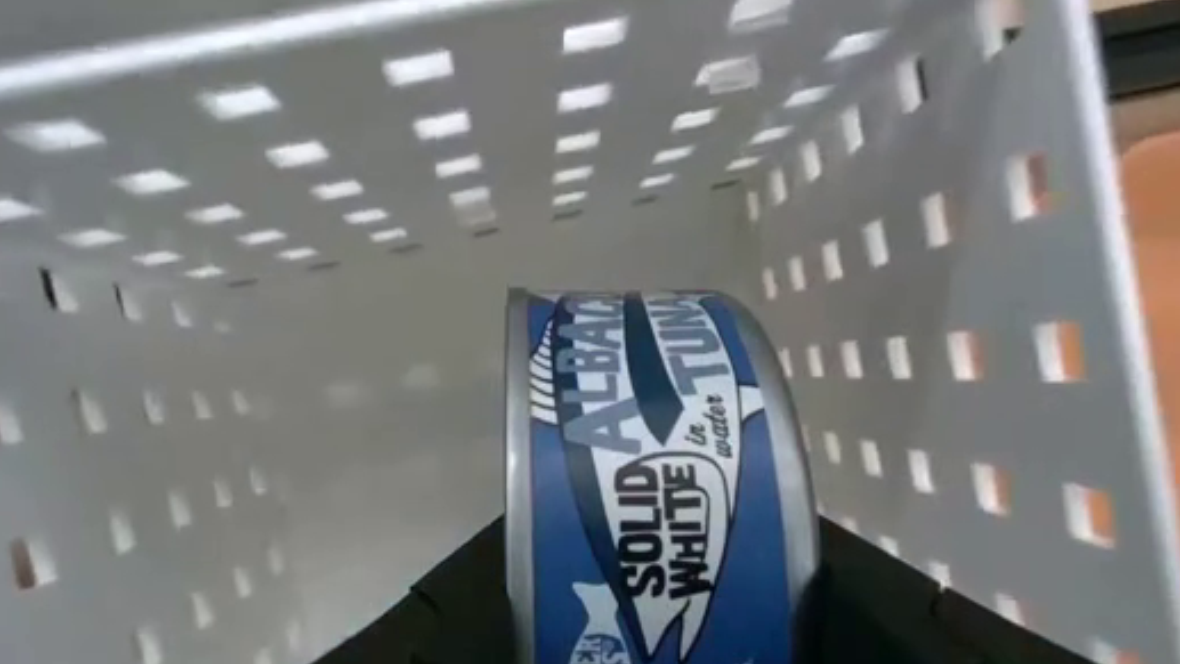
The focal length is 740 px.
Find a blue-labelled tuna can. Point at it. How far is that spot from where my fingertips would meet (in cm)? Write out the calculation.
Where the fingertips would meet: at (656, 523), depth: about 11.0 cm
Blue-labelled tuna can: at (660, 512), depth: about 7.6 cm
Forward = object depth - fingertip depth = 7.6 - 11.0 = -3.4 cm
Right of the fingertips: about -0.3 cm
Down from the fingertips: about -0.7 cm
Distance = sqrt(forward^2 + right^2 + down^2) = sqrt((-3.4)^2 + (-0.3)^2 + (-0.7)^2) = 3.5 cm
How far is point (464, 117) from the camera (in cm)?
10.2
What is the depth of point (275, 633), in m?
0.171
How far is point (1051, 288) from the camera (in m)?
0.088
